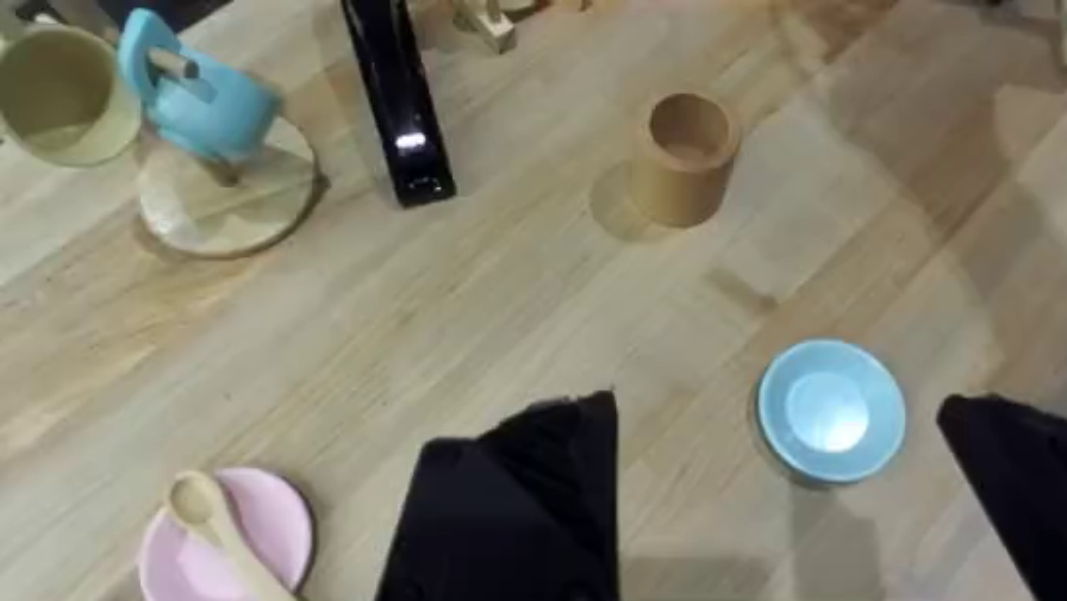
<question>Not the length, the width: how wide is the light blue plate at (x=829, y=393)?
a. 39 millimetres
b. 80 millimetres
c. 56 millimetres</question>
<answer>b.</answer>
<question>From this vantage point, how far off is the pink plate at (x=197, y=596)?
a. 337 millimetres
b. 168 millimetres</question>
<answer>a.</answer>
<question>Can you tell how far the spoon at (x=197, y=504) is from the camera?
a. 343 millimetres
b. 630 millimetres
c. 1160 millimetres
d. 2133 millimetres</question>
<answer>a.</answer>
